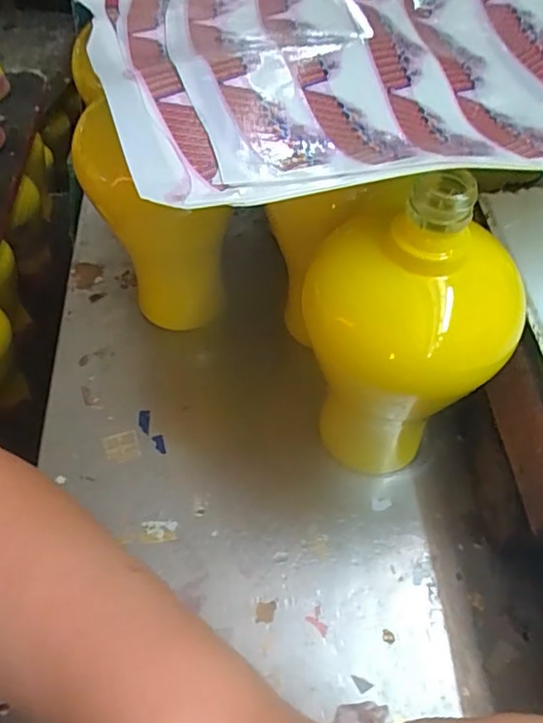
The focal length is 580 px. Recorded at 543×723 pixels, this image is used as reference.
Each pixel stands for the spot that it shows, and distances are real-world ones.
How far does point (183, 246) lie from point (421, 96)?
0.19 meters

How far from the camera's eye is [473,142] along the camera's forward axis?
268 mm

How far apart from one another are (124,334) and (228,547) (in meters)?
0.19

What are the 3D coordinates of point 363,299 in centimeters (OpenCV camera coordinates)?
(4.4, -3.0, 27.9)

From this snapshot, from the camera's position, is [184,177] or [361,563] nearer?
[184,177]

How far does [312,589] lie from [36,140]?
74.5 cm

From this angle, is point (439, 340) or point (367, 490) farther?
point (367, 490)

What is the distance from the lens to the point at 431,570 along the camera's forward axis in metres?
0.35

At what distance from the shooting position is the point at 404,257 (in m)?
0.26

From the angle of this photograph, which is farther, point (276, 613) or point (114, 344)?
point (114, 344)

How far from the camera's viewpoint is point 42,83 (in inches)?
28.92

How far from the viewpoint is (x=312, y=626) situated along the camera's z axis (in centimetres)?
33.1

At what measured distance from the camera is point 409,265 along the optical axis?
260mm

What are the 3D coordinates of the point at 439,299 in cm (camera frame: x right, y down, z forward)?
(7.6, -2.8, 26.2)

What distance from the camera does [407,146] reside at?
25.7 cm

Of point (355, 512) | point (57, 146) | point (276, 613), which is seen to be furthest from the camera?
point (57, 146)

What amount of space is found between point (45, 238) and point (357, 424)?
649 mm

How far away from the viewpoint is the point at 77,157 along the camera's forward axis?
14.36 inches

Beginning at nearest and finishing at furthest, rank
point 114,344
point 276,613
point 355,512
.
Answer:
point 276,613, point 355,512, point 114,344

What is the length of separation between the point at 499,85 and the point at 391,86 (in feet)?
0.22

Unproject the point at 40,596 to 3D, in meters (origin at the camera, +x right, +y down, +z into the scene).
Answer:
(-0.088, 0.089, 0.220)

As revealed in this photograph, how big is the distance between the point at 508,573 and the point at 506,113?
25.9 centimetres

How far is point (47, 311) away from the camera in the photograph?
89.2 cm
